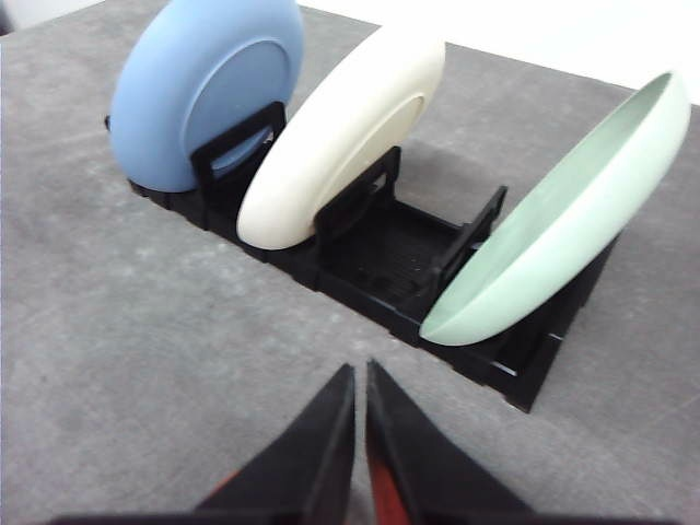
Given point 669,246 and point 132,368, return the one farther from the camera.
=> point 669,246
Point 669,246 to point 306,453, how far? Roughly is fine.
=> 44 centimetres
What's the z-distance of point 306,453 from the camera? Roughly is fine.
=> 8 centimetres
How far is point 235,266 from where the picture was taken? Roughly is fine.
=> 41 centimetres
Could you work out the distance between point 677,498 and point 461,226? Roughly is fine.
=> 24 centimetres
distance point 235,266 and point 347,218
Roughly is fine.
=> 10 centimetres
